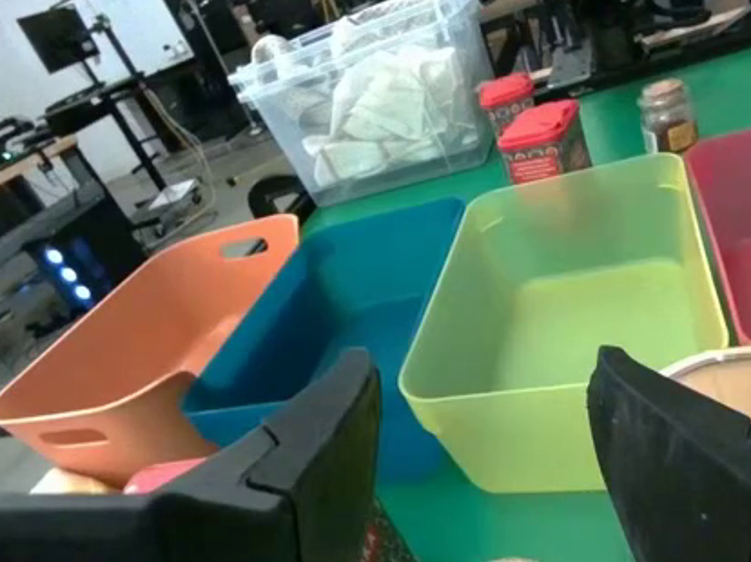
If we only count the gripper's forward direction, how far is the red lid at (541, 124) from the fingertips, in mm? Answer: The red lid at (541, 124): 373 millimetres.
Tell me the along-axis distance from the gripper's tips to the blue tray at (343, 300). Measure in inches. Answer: Looks like 13.7 inches.
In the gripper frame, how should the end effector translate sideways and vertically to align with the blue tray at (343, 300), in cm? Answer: Shift 8.0 centimetres left and 12.5 centimetres down.
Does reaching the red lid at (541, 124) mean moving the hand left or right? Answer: Hmm, right.
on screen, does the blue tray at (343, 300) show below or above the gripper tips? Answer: The blue tray at (343, 300) appears above the gripper tips in the shot.
